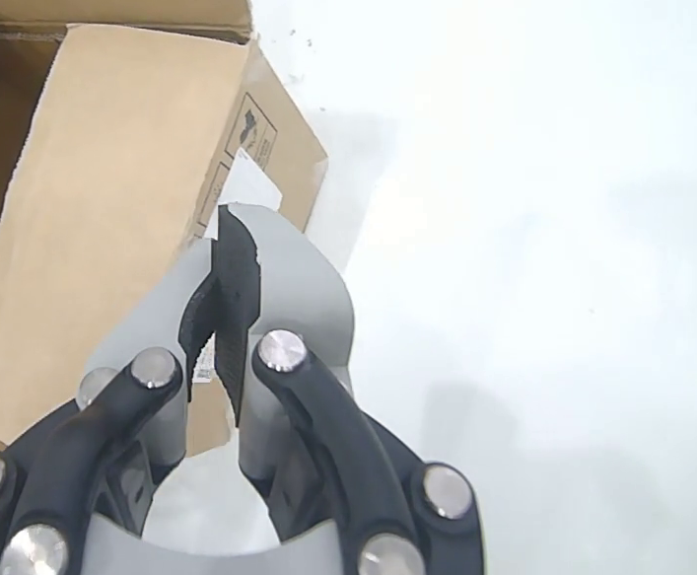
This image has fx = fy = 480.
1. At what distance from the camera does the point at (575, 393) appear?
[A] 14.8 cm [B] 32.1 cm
B
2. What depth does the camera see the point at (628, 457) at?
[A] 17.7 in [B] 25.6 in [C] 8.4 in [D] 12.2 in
D
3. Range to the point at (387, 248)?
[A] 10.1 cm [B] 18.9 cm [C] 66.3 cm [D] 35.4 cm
D
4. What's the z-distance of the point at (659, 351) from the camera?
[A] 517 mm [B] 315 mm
B
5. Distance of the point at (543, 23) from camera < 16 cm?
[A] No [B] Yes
A
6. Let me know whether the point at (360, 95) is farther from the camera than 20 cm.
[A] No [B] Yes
B
